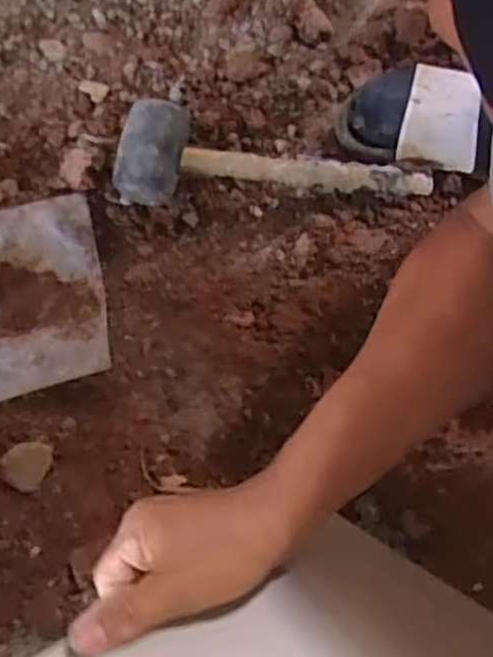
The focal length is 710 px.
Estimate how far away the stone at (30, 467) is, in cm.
61.8
